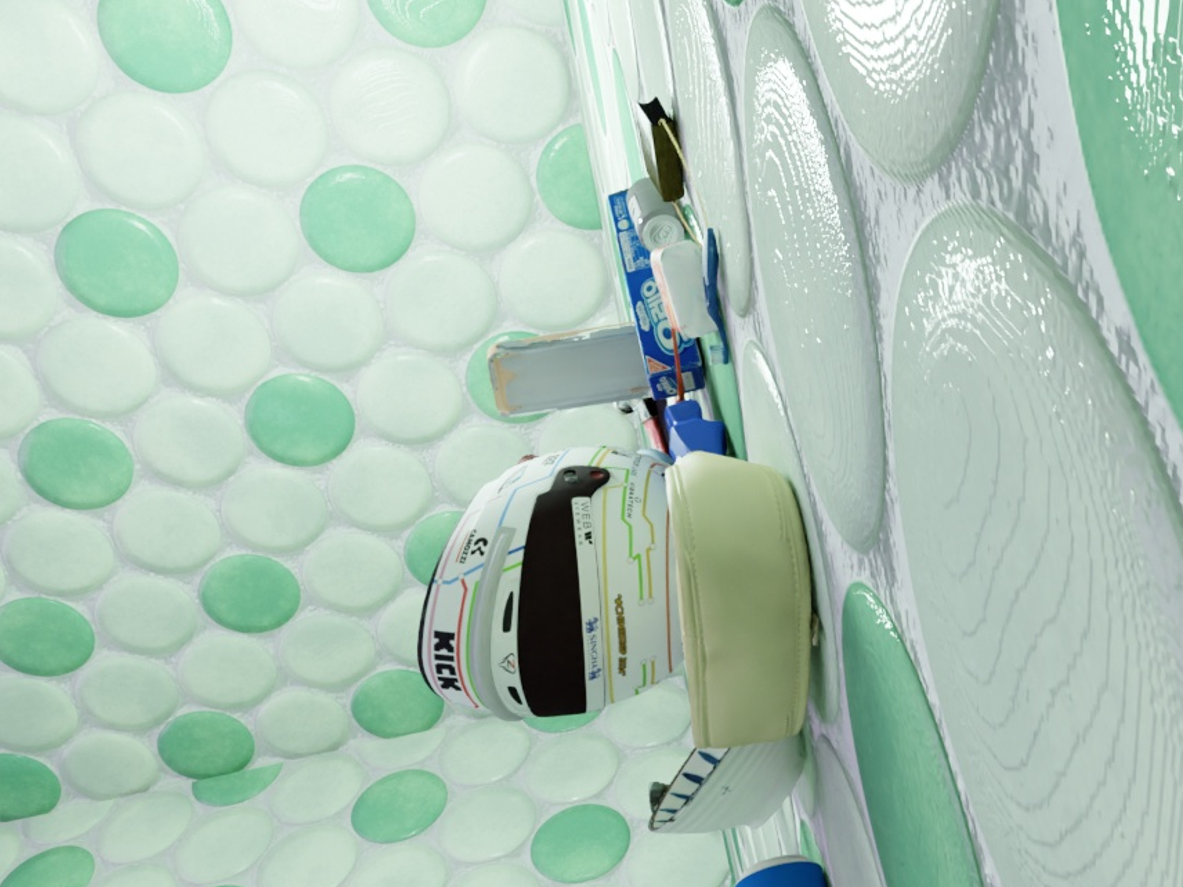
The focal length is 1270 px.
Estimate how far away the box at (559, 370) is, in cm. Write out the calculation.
Edges: (490, 380), (643, 359)
Physical size ≈ 16.7 cm
Apparent size = √((643 − 490)² + (380 − 359)²) = 154 px
Distance from the camera = focal length × physical size / apparent size = 1270 × 16.7 / 154 = 137.7 cm
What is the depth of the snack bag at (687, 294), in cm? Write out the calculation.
Edges: (674, 242), (700, 338)
Physical size ≈ 8.3 cm
Apparent size = √((700 − 674)² + (338 − 242)²) = 99 px
Distance from the camera = focal length × physical size / apparent size = 1270 × 8.3 / 99 = 106.5 cm
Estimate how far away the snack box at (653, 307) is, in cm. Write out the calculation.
Edges: (621, 190), (677, 395)
Physical size ≈ 21.6 cm
Apparent size = √((677 − 621)² + (395 − 190)²) = 213 px
Distance from the camera = focal length × physical size / apparent size = 1270 × 21.6 / 213 = 128.8 cm
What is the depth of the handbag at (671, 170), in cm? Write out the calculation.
Edges: (656, 97), (703, 244)
Physical size ≈ 12.6 cm
Apparent size = √((703 − 656)² + (244 − 97)²) = 154 px
Distance from the camera = focal length × physical size / apparent size = 1270 × 12.6 / 154 = 103.9 cm
